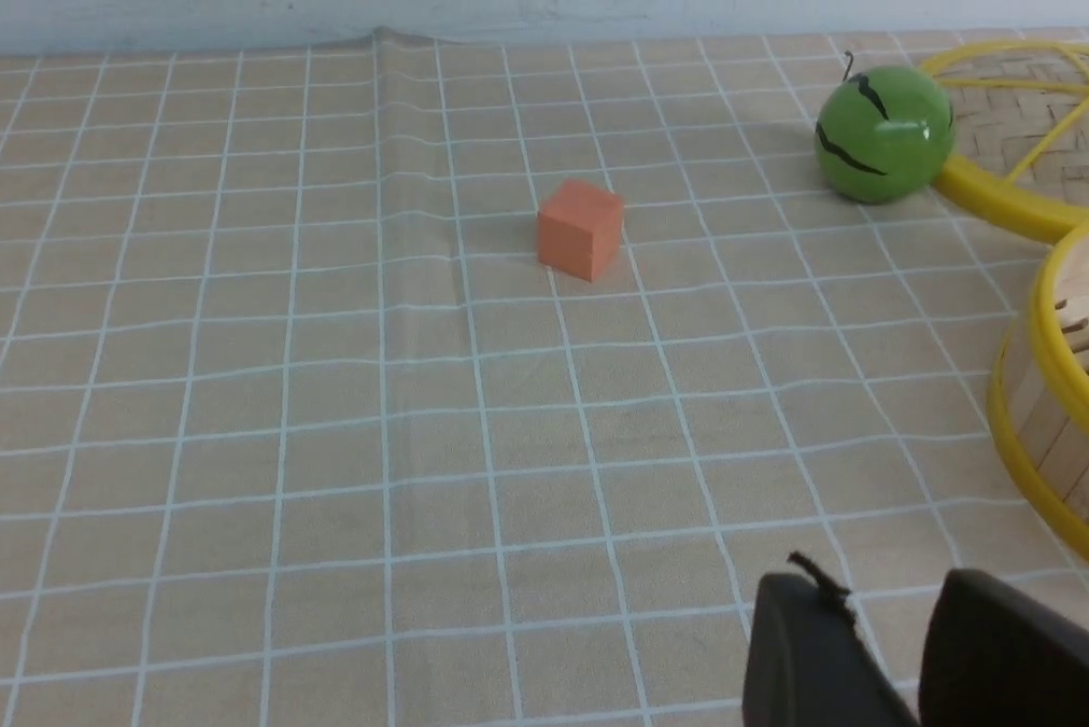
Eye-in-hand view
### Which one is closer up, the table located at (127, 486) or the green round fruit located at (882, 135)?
The table, by the look of it.

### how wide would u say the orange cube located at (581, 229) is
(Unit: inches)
My estimate is 1.9 inches.

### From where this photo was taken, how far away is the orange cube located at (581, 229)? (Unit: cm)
About 50.6 centimetres.

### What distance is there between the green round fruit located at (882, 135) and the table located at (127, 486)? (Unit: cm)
43.1 centimetres

